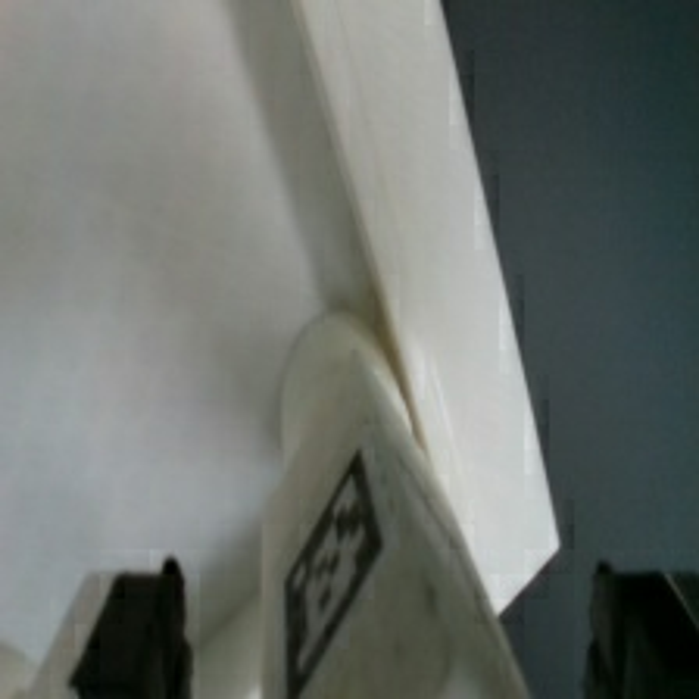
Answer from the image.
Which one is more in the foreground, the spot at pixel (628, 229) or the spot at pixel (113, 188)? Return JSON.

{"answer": "spot at pixel (113, 188)"}

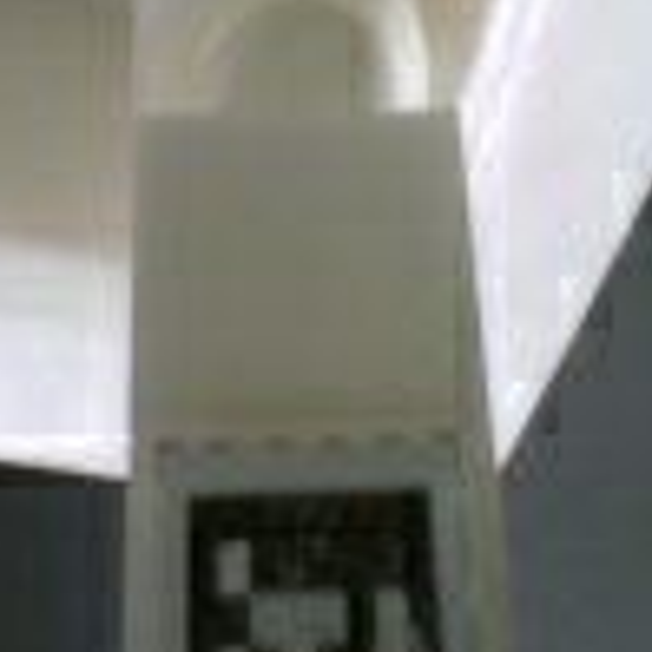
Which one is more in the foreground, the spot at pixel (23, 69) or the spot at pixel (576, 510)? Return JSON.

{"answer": "spot at pixel (23, 69)"}

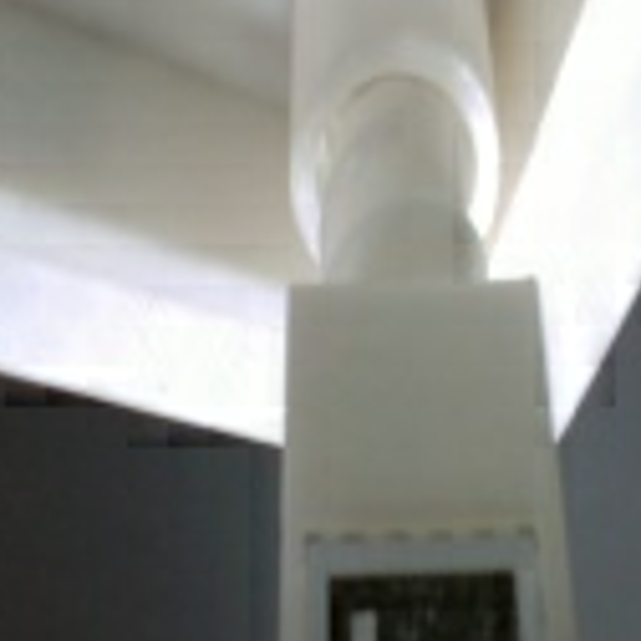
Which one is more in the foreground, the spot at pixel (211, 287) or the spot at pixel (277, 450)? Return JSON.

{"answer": "spot at pixel (211, 287)"}

